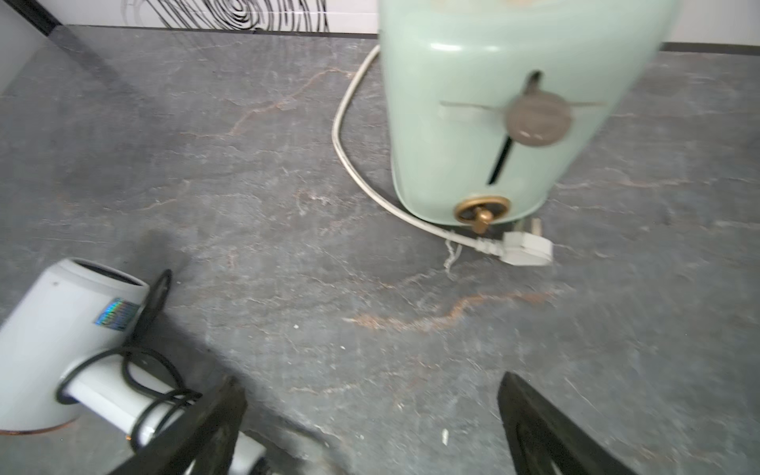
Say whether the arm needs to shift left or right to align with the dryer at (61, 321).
left
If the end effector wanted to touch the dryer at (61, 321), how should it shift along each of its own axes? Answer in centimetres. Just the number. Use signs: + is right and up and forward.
[-24, -6, 9]
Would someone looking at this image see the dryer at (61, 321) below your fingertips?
No
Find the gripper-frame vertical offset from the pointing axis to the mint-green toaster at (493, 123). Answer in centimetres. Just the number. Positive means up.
8
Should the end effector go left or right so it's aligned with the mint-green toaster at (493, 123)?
right
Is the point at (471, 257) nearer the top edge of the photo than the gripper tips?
Yes
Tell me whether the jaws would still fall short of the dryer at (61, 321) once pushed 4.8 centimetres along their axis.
Yes
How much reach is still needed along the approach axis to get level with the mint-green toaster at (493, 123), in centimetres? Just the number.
8
